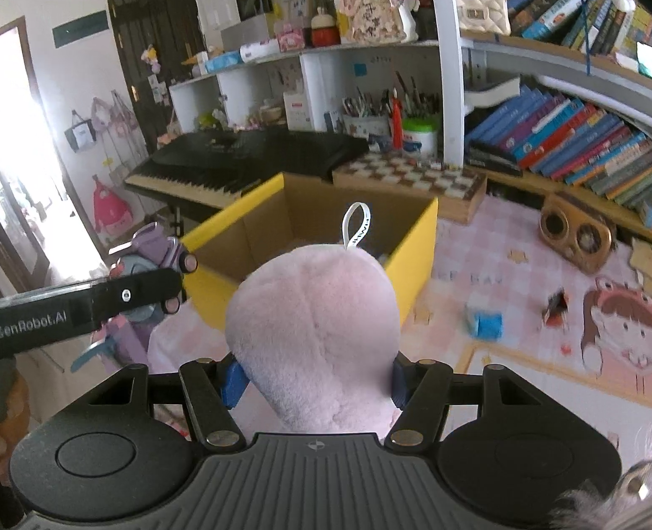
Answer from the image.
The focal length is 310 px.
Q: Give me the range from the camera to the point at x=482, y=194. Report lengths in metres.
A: Roughly 0.54 m.
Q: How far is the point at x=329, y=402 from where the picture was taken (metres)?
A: Roughly 0.10 m.
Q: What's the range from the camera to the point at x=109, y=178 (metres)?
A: Roughly 1.94 m.
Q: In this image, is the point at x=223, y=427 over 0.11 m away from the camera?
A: No.
